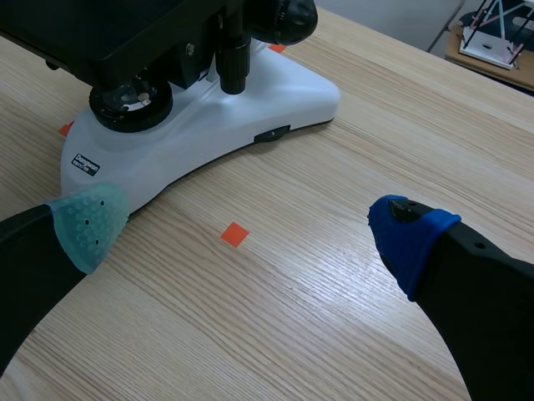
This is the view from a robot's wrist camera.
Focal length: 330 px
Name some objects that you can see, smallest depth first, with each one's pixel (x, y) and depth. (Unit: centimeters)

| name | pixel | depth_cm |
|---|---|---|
| orange square sticker | [234, 234] | 30.4 |
| orange square sticker | [279, 48] | 43.9 |
| white metal stand | [482, 46] | 98.6 |

